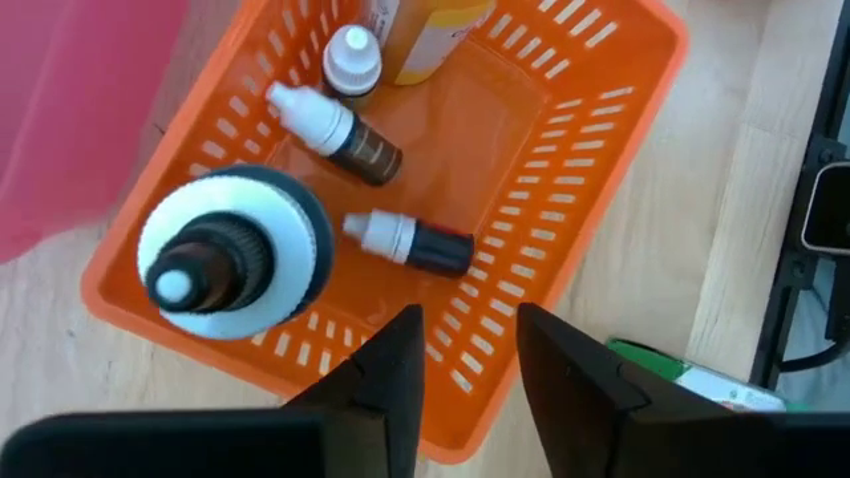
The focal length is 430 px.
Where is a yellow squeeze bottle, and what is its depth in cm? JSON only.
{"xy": [420, 27], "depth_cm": 11.1}
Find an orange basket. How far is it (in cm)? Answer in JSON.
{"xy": [518, 130], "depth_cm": 18.1}
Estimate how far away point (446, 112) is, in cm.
17.3
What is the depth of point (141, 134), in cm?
15.0
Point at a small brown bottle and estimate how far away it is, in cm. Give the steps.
Pixel: (332, 130)
Endpoints: (271, 86), (393, 175)
Apparent size = sqrt((393 - 271)^2 + (175 - 86)^2) = 151 px
Real size: about 5.1 cm
Depth = focal length * real size / apparent size = 430 * 5.1 / 151 = 14.5 cm
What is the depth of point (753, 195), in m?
0.215
